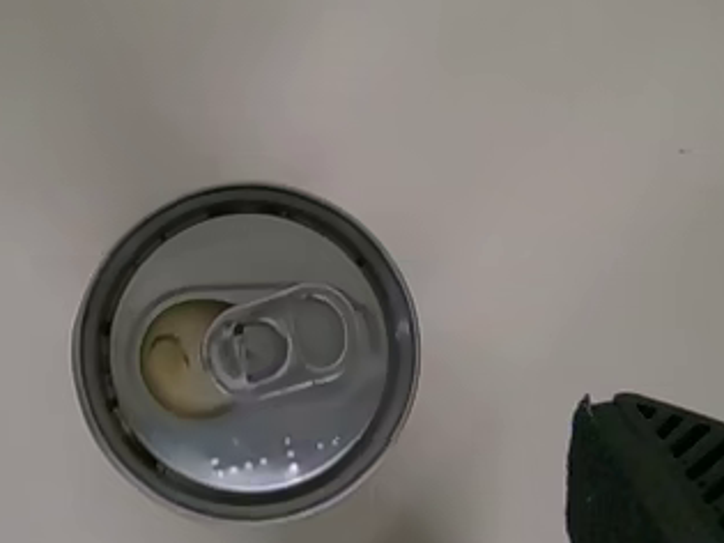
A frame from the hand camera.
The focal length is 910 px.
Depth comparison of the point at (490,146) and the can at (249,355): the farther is the point at (490,146).
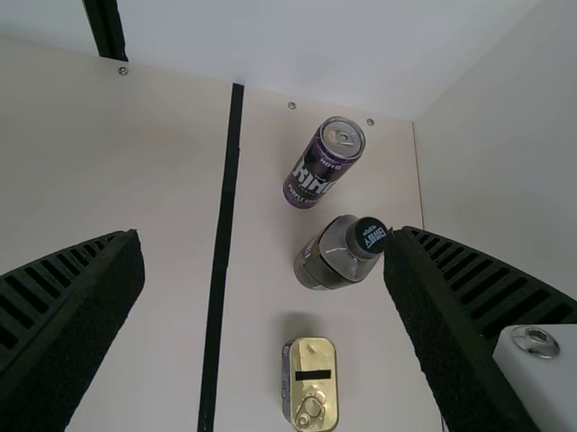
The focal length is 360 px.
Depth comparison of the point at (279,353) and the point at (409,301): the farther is the point at (279,353).
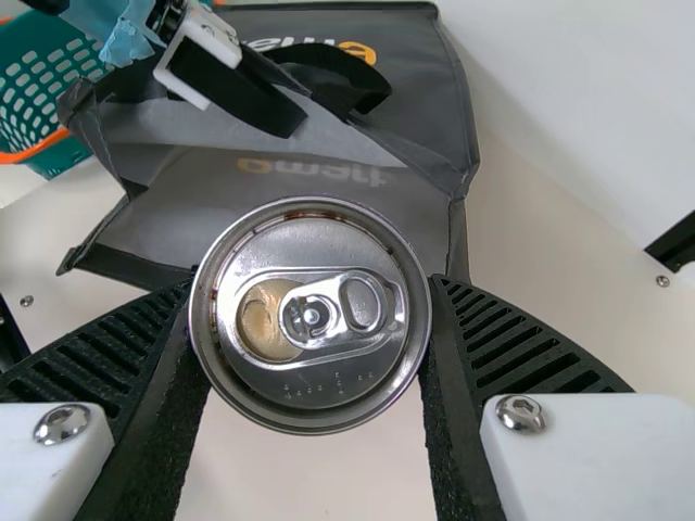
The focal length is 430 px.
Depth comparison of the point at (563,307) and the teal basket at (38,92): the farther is the teal basket at (38,92).
